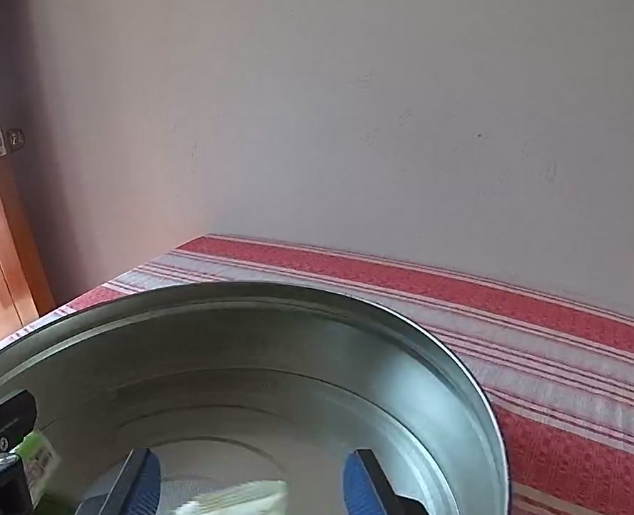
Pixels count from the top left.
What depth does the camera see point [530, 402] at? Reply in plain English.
Approximately 9.1 inches.

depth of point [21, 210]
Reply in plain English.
The camera is 26.3 inches from point [21, 210].

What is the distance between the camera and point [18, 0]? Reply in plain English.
That's 24.3 inches.

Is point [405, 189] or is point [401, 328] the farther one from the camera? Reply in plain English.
The more distant is point [405, 189].

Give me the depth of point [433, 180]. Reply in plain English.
The camera is 16.2 inches from point [433, 180].

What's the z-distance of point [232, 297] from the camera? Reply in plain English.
Close to 10.0 inches.

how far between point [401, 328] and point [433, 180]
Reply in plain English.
Estimated: 9.7 inches.

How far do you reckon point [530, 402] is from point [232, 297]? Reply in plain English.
7.6 inches or so.

